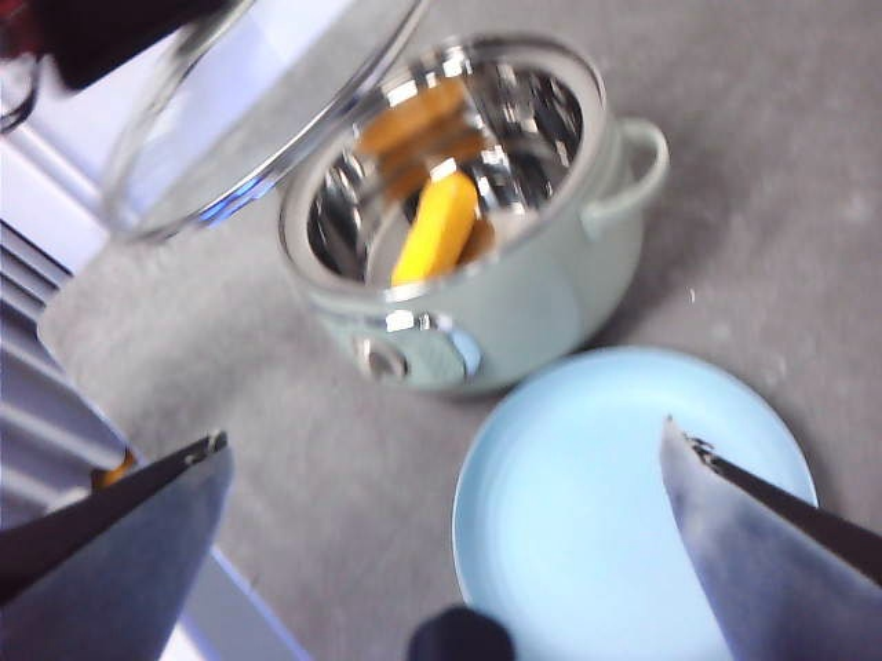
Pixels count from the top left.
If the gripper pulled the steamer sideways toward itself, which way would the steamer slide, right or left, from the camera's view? left
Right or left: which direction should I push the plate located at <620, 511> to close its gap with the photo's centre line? left
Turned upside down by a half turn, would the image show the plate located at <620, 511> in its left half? yes
